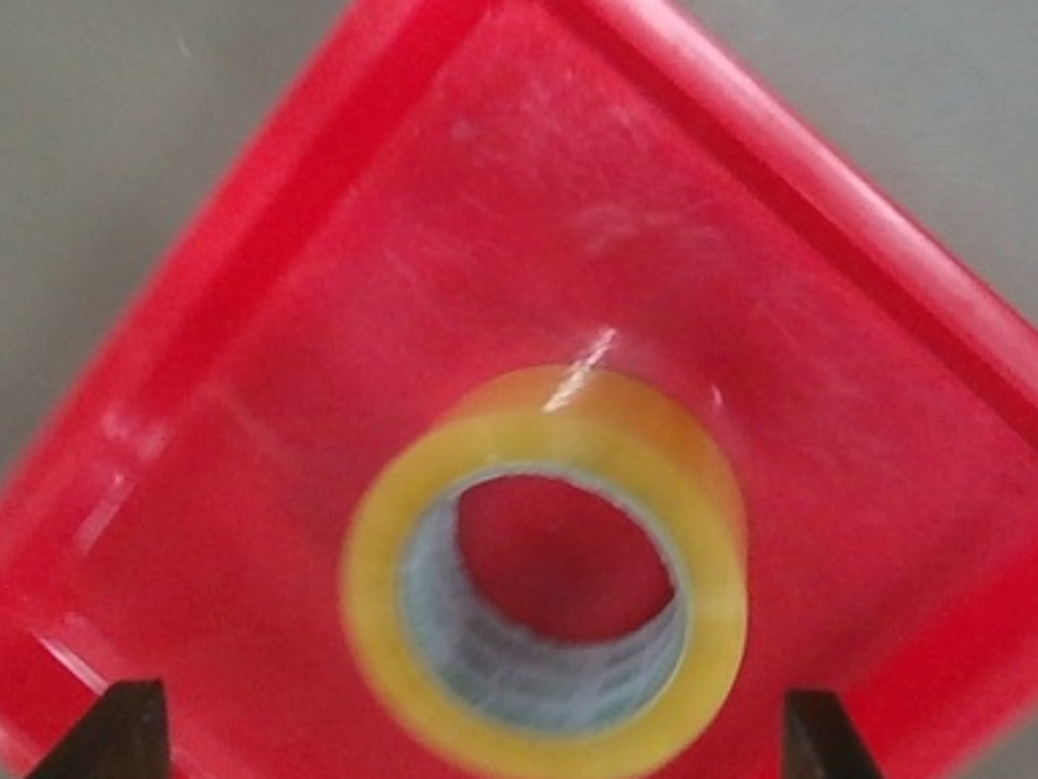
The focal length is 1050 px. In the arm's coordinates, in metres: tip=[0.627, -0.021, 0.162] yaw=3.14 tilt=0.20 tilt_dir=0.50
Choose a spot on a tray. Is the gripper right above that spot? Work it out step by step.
Tray: pixel (494, 144)
Spot straight below the gripper: (580, 482)
Error right in the picture ≈ -0.033 m
Error up in the picture ≈ 0.083 m
Picture right, in the arm's axes = (cos(yaw), sin(yaw)) = (cos(3.14), sin(3.14)) = (-1.000, 0.002)
Picture up, in the arm's axes = (-sin(yaw), cos(yaw)) = (-0.002, -1.000)
Move = error right × picture right + error up × picture up = -0.033 × (-1.000, 0.002) + 0.083 × (-0.002, -1.000) = (0.033, -0.083) m
Goal = tip + move = (0.627, -0.021) + (0.033, -0.083) = (0.660, -0.104) m
Distance to move = √(0.033² + (-0.083)²) = 0.089 m
Lined up (within 0.02 m)? 0.089 ≥ 0.02, so no
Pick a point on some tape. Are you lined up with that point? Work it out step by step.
Tape: pixel (551, 586)
Spot straight below the gripper: (580, 482)
Error right in the picture ≈ -0.019 m
Error up in the picture ≈ -0.059 m
Picture right, in the arm's axes = (cos(yaw), sin(yaw)) = (cos(3.14), sin(3.14)) = (-1.000, 0.002)
Picture up, in the arm's axes = (-sin(yaw), cos(yaw)) = (-0.002, -1.000)
Move = error right × picture right + error up × picture up = -0.019 × (-1.000, 0.002) + (-0.059) × (-0.002, -1.000) = (0.019, 0.059) m
Goal = tip + move = (0.627, -0.021) + (0.019, 0.059) = (0.646, 0.038) m
Distance to move = √(0.019² + 0.059²) = 0.062 m
Lined up (within 0.02 m)? 0.062 ≥ 0.02, so no
